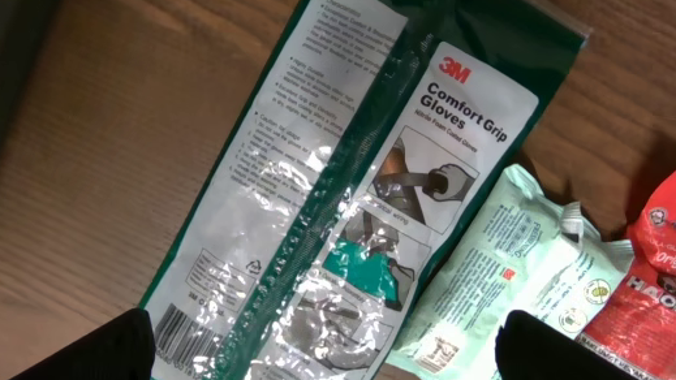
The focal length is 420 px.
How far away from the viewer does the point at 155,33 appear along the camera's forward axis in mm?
226

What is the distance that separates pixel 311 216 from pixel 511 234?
0.333ft

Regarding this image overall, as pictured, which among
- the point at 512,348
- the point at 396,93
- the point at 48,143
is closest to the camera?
the point at 512,348

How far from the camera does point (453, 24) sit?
8.46 inches

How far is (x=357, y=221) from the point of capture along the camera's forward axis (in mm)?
220

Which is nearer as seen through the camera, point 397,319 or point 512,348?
point 512,348

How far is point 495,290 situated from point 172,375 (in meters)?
0.183

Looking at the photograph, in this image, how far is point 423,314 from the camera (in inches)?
8.94

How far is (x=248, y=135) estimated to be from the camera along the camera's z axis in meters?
0.223

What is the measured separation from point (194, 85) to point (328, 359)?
0.551 ft

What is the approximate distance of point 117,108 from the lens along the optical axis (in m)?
0.231

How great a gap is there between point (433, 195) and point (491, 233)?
0.035 meters

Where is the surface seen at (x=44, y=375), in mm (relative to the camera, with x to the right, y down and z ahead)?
(-44, 28, 62)

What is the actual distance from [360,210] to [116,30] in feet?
0.543

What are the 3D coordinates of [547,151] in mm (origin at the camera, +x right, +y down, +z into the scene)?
(114, -21, 233)

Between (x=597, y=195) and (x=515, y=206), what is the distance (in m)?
0.056

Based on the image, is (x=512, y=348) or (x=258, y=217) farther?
(x=258, y=217)

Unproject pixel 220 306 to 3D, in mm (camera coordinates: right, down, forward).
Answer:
(-65, 64, 231)

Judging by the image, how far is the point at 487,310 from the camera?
221mm

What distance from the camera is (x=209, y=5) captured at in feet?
0.734

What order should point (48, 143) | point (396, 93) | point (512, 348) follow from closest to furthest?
1. point (512, 348)
2. point (396, 93)
3. point (48, 143)

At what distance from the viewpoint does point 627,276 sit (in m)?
0.218
